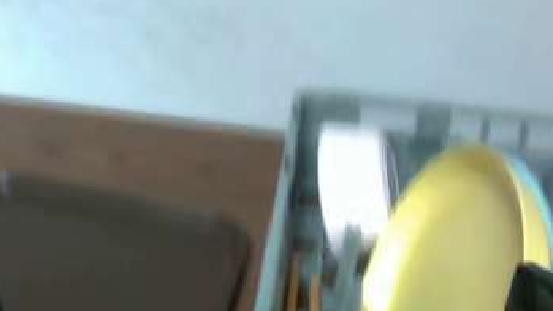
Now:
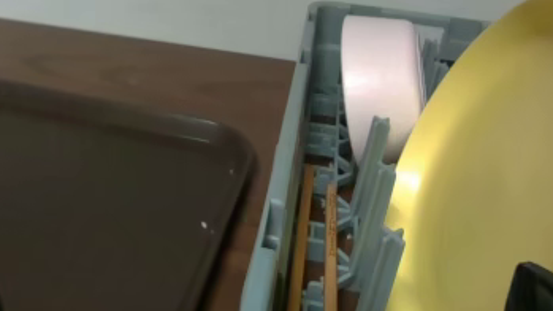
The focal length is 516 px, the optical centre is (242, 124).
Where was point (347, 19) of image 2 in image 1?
[325, 127]
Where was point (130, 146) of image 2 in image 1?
[137, 237]
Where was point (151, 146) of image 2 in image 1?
[155, 236]
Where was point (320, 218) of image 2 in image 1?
[306, 309]
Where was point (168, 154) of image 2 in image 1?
[171, 244]
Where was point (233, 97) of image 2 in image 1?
[229, 179]
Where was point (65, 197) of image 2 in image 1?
[82, 293]
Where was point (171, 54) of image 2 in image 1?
[172, 133]
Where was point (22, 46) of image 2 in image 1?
[35, 130]
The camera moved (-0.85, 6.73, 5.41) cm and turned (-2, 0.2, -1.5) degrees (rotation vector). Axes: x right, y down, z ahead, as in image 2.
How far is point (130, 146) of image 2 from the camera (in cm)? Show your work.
In image 1: (137, 237)
Lens distortion: small
Without the rotation = (137, 237) rotated by (2, -0.2, 1.5) degrees = (133, 216)
Shift in y = 216 − 146 = 70 px
Pixels from centre = 216 − 124 = 92 px
Depth = (focal length × move down − pixels from centre × move ahead) / shift = (516 × 6.73 − 92 × 5.41) / 70 = (3472.68 − 497.72) / 70 = 2974.96 / 70 = 42.5 cm
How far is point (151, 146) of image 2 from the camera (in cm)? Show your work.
In image 1: (155, 236)
Lens distortion: small
Without the rotation = (155, 236) rotated by (2, -0.2, 1.5) degrees = (151, 215)
Shift in y = 215 − 146 = 69 px
Pixels from centre = 215 − 124 = 91 px
Depth = (focal length × move down − pixels from centre × move ahead) / shift = (516 × 6.73 − 91 × 5.41) / 69 = (3472.68 − 492.31) / 69 = 2980.37 / 69 = 43.2 cm
